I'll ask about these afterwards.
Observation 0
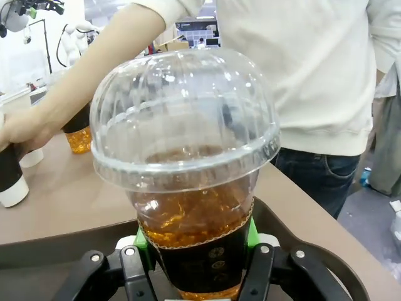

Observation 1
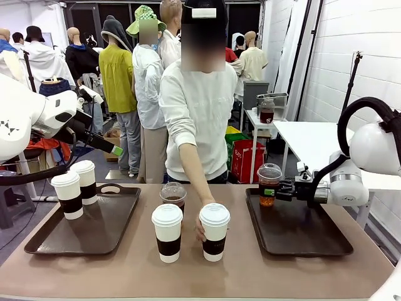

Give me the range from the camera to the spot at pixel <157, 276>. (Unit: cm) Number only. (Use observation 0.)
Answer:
18.8
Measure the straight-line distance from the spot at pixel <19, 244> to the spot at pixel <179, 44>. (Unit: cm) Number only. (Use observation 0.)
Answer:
182.5
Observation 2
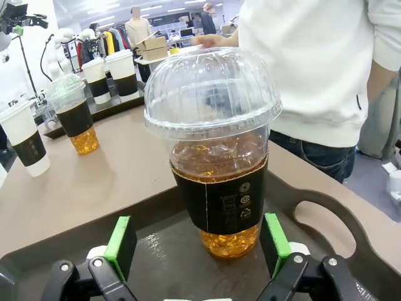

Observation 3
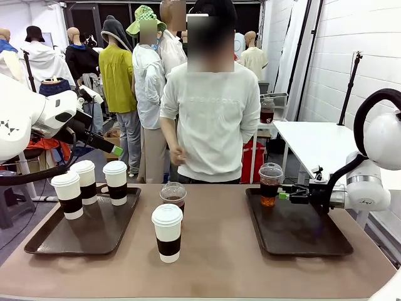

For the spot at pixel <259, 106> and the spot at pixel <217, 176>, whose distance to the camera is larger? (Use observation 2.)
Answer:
spot at pixel <217, 176>
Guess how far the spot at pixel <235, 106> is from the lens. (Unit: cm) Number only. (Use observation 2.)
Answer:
11.4
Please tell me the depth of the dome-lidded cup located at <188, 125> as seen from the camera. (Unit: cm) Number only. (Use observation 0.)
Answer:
7.6
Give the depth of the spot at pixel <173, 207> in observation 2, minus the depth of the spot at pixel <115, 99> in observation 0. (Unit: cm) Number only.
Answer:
19.0
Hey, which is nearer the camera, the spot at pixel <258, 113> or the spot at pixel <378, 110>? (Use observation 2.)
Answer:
spot at pixel <258, 113>
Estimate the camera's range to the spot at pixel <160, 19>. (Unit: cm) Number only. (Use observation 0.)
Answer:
32.9
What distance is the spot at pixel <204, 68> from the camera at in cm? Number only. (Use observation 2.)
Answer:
11.7
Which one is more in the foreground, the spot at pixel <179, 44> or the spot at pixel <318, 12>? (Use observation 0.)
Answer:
spot at pixel <318, 12>
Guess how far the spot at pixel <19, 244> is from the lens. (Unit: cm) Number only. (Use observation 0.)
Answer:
17.9
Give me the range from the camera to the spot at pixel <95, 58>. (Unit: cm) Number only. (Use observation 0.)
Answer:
29.9
